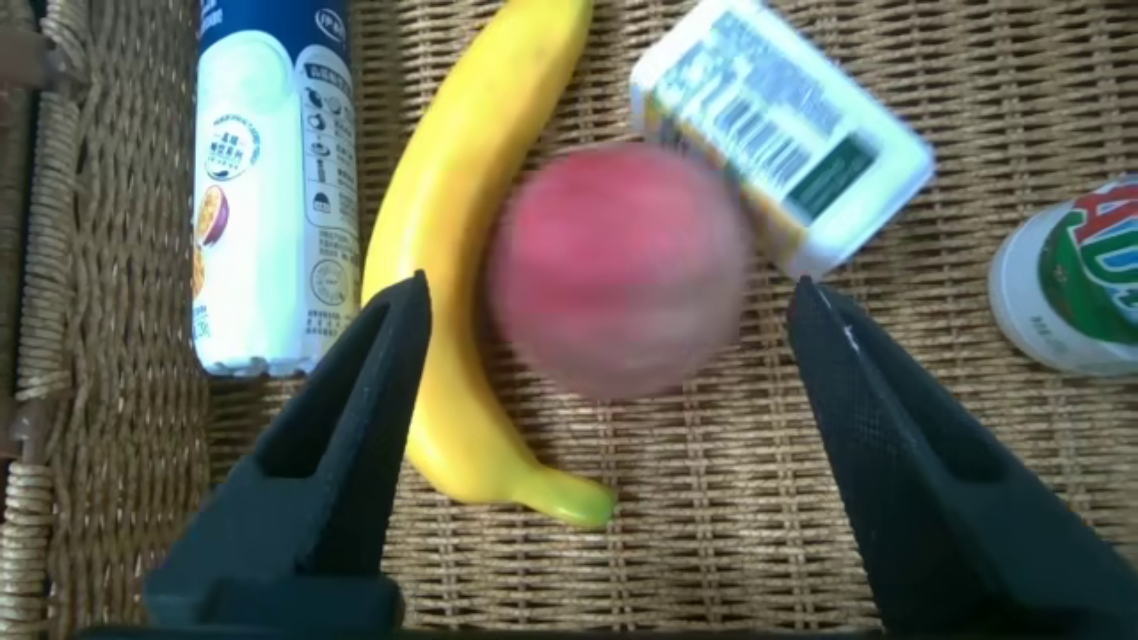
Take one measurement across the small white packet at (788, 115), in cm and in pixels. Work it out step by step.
True size ≈ 4.1 cm
Endpoints: (731, 175), (836, 66)
Size in the image = √((836 − 731)² + (175 − 66)²) = 151 px
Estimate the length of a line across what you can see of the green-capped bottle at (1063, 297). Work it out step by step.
True size ≈ 4.8 cm
Endpoints: (1063, 203), (1063, 370)
Size in the image = 370 − 203 = 167 px
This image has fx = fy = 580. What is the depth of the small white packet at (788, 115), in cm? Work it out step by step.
Depth = focal length × true size ÷ size in the image = 580 × 4.1 ÷ 151 = 15.7 cm
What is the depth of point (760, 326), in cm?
19.4
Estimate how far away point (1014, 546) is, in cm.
6.8
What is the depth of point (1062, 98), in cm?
18.8
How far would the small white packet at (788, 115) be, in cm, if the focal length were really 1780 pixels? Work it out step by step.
Depth = focal length × true size ÷ size in the image = 1780 × 4.1 ÷ 151 = 48.3 cm
